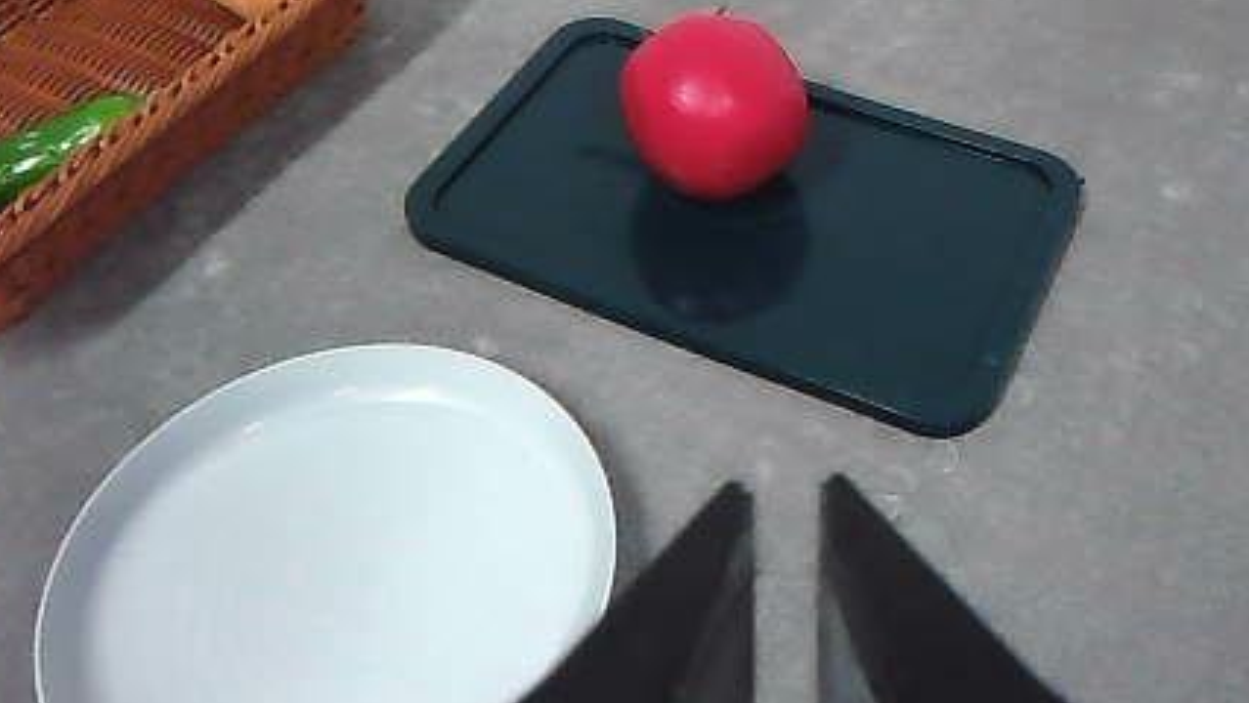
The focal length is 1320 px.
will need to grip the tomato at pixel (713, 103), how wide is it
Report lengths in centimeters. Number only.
7.4

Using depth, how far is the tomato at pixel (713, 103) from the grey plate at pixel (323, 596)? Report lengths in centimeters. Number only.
22.9

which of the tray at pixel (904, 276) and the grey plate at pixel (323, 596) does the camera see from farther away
tray

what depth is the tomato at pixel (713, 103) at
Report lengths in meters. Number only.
0.528

